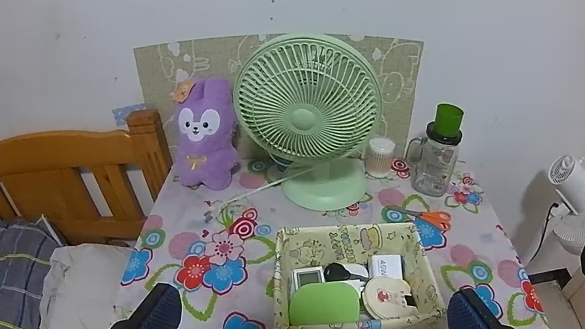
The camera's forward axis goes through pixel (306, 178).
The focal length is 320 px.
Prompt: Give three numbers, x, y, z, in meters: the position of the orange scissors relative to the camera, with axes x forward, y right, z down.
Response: (0.590, 0.250, 0.049)

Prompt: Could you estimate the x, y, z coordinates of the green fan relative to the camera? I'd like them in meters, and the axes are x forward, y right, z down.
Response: (0.416, -0.007, -0.131)

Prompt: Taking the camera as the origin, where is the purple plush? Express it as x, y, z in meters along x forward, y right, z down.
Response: (0.606, -0.205, -0.076)

